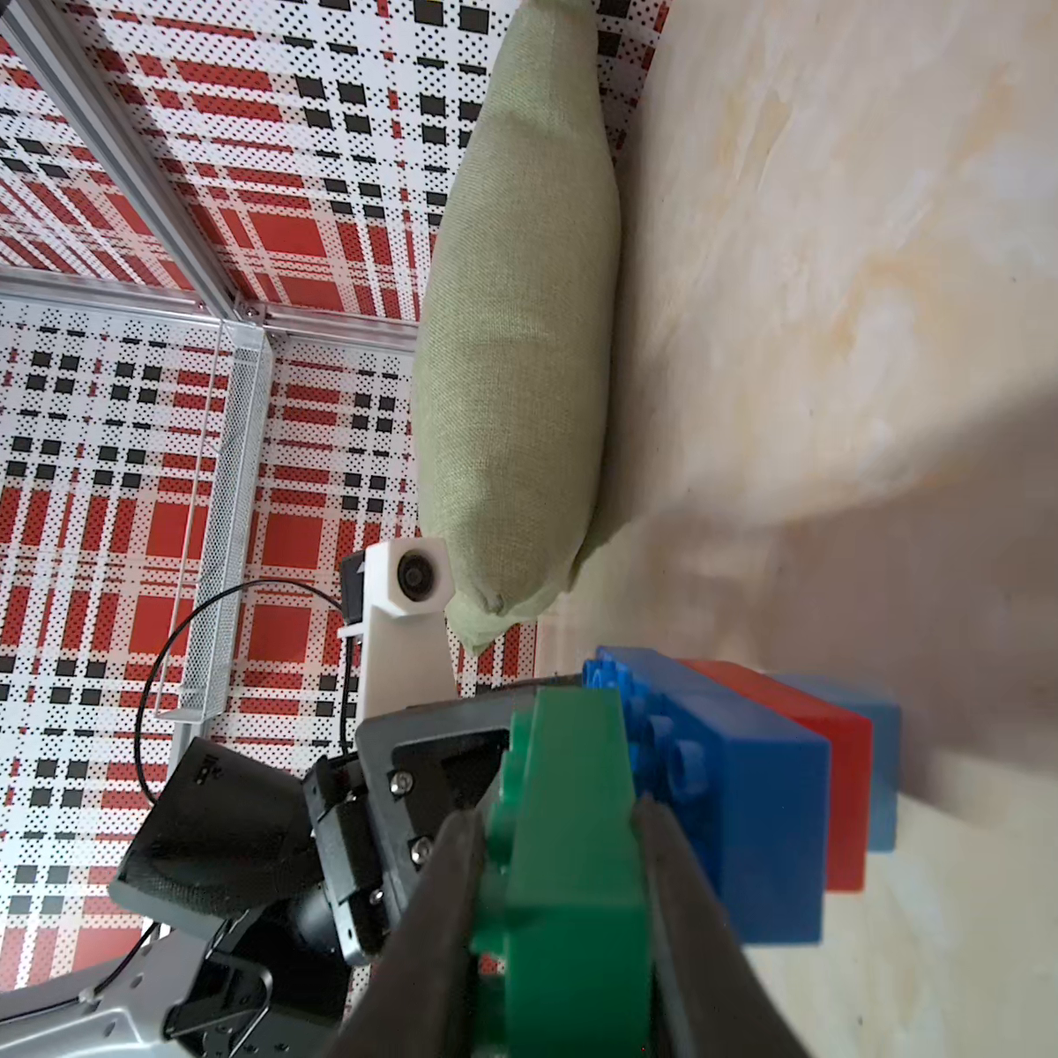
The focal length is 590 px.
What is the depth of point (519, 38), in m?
0.422
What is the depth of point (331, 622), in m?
0.796
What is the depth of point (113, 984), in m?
0.311
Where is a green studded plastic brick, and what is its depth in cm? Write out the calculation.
Pixel: (561, 912)
Edges: (485, 872), (643, 872)
Span in pixels = 643 - 485 = 158 px
Physical span ≈ 2.1 cm
Depth = focal length * physical span / span in pixels = 590 * 2.1 / 158 = 7.8 cm
